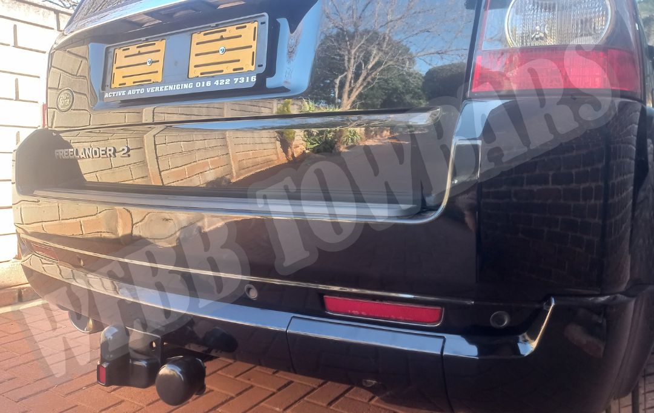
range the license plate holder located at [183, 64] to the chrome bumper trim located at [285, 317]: 2.2 ft.
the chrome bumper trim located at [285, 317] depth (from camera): 5.5 ft.
